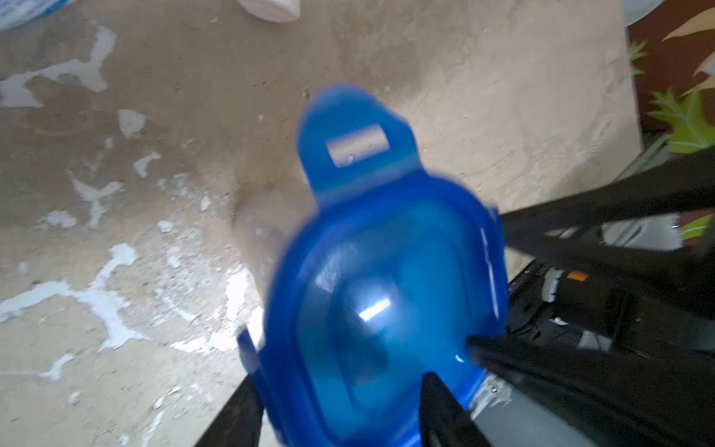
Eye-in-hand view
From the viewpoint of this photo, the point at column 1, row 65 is 14cm away.
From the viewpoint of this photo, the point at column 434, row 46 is 26cm away.
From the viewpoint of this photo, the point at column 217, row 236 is 20cm away.
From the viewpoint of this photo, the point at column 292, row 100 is 21cm away.
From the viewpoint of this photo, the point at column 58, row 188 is 16cm away.
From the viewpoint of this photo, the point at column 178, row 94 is 18cm away.
